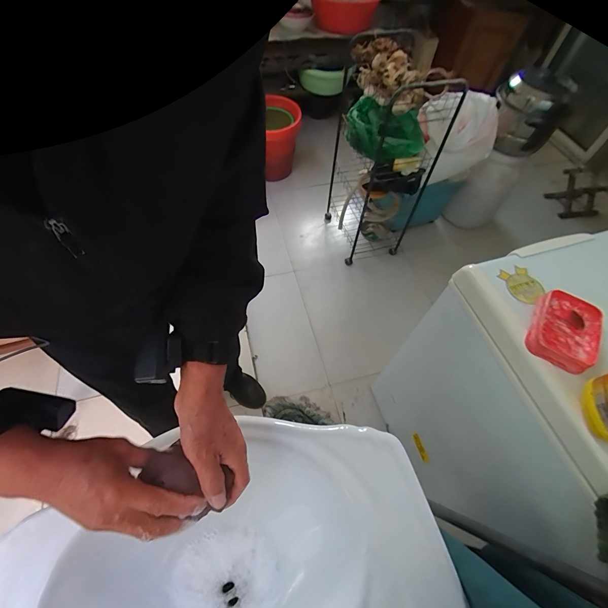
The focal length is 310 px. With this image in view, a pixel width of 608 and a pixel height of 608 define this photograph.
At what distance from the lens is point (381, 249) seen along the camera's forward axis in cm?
149.6

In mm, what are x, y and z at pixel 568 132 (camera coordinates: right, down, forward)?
(1311, -851, 1547)

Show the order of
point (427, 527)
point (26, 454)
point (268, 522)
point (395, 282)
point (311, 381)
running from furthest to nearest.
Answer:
point (395, 282) → point (311, 381) → point (268, 522) → point (427, 527) → point (26, 454)

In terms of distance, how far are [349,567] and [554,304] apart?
19.97 inches

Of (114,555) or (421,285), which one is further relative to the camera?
(421,285)

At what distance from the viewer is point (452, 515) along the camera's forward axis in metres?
0.623

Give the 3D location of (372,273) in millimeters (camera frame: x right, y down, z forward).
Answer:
(337, -150, 1527)

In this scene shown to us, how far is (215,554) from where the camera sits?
1.590 ft

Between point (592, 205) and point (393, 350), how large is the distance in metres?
1.353

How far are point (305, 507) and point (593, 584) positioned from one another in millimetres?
405

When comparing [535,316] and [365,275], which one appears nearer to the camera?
[535,316]

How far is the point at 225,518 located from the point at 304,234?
4.403ft

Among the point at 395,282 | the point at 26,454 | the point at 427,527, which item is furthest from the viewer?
the point at 395,282

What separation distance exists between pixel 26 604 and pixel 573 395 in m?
0.767

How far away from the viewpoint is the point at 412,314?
1268mm

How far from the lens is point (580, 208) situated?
5.743ft

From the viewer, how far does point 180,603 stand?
44.5cm

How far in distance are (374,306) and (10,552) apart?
126.1 centimetres

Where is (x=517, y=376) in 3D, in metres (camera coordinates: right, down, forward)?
(0.355, 0.121, 0.519)

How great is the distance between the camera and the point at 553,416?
474mm

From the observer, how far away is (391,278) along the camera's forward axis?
4.868 feet

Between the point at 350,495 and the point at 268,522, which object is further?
the point at 268,522

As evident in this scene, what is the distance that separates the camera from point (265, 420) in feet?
1.596
